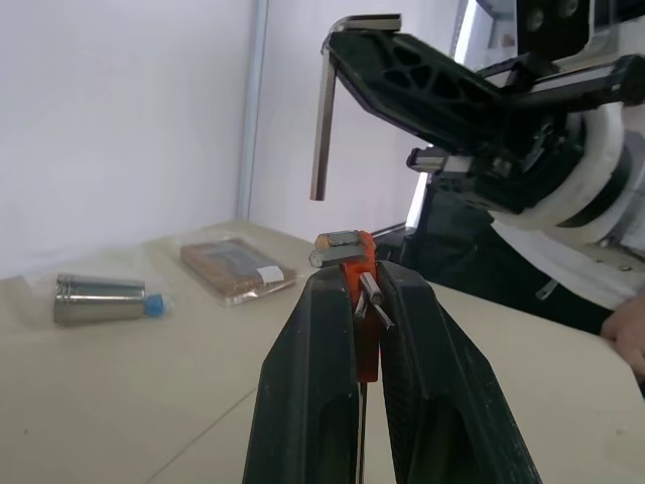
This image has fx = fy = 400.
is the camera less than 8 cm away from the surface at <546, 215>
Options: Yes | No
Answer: No
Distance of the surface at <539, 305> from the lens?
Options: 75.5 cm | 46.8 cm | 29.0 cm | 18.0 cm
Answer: 75.5 cm
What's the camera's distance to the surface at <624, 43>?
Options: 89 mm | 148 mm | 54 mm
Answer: 148 mm
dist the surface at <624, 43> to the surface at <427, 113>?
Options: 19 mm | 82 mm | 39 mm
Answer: 82 mm
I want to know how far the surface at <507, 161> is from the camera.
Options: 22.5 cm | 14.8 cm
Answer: 14.8 cm
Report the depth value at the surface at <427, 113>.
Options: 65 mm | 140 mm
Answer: 140 mm
